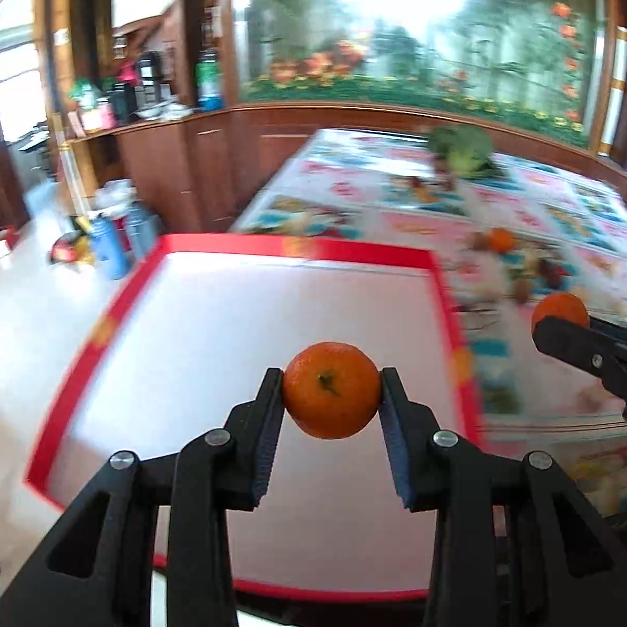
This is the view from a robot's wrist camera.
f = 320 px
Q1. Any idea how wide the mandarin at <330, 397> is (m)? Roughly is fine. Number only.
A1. 0.03

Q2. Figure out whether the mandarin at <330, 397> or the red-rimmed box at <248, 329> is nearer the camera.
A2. mandarin

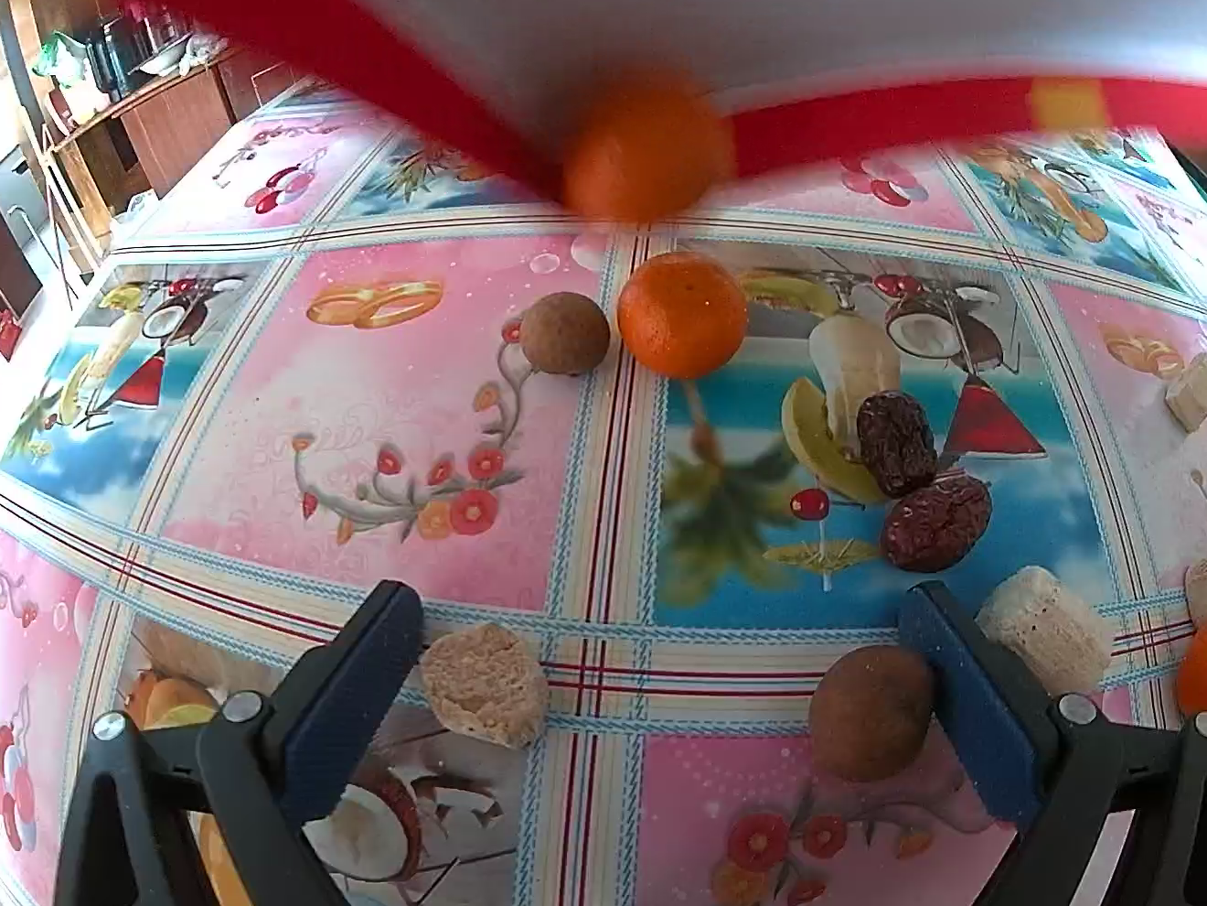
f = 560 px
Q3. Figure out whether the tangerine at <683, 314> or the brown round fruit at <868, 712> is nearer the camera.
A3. brown round fruit

